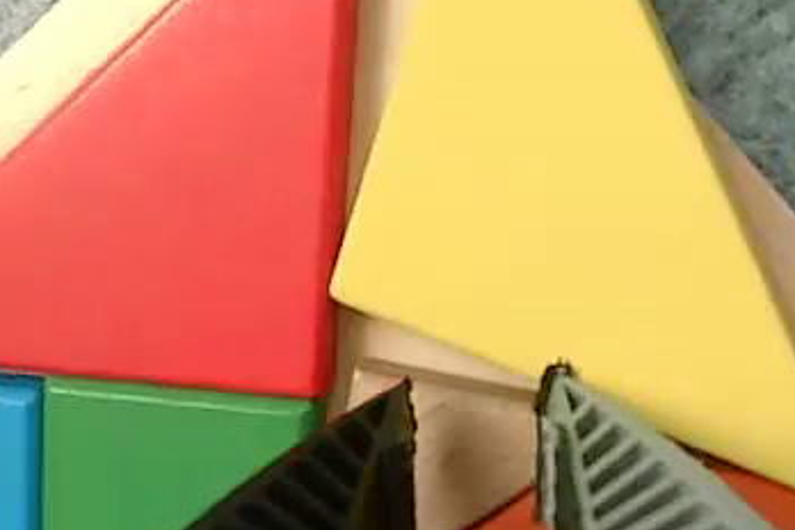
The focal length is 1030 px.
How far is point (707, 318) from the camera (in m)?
0.12
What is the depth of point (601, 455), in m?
0.11
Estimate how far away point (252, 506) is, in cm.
10.3
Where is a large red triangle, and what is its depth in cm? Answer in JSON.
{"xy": [156, 236], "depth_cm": 12.8}
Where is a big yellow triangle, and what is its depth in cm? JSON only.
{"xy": [542, 218], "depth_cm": 12.2}
